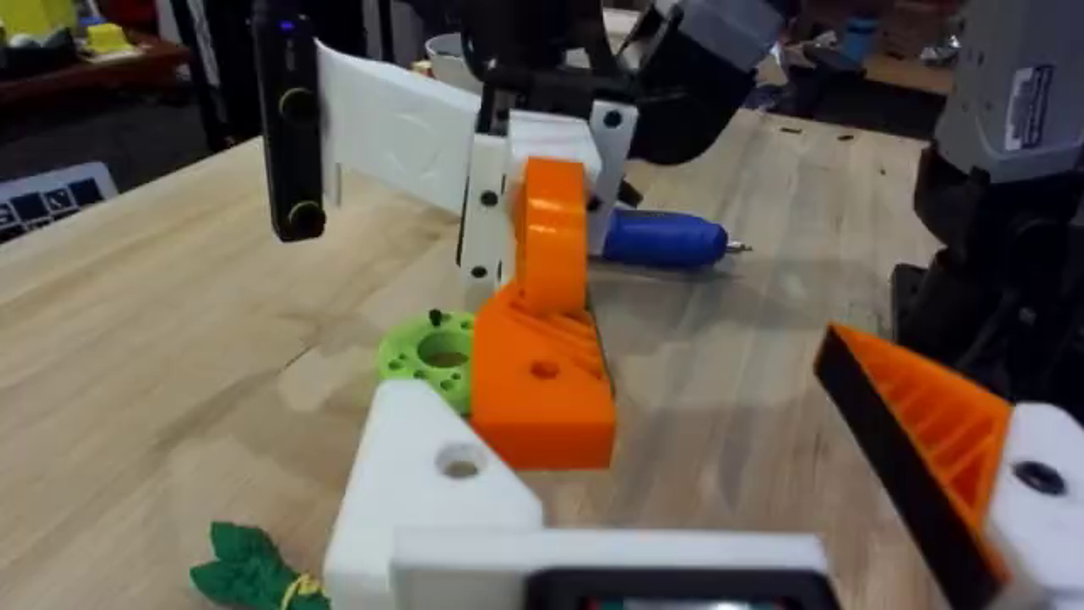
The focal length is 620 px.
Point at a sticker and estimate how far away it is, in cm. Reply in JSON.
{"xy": [1025, 117], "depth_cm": 32.9}
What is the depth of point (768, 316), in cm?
49.0
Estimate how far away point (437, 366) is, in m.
0.420
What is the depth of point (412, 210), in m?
0.606
